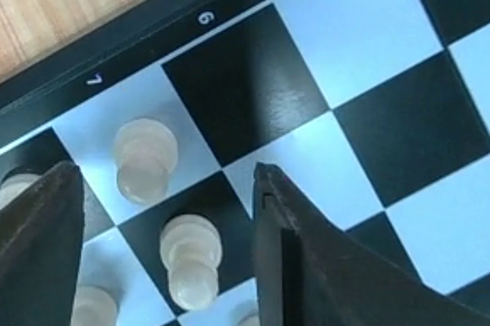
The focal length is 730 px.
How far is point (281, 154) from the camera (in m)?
0.19
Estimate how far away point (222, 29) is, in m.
0.18
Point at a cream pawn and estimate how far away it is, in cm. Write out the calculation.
Location: (190, 260)
Opposite edges: (190, 215), (190, 309)
Size in the image = 309 - 215 = 94 px
Physical size ≈ 2.3 cm
Depth = focal length · physical size / size in the image = 730 · 2.3 / 94 = 17.9 cm
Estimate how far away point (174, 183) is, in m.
0.19
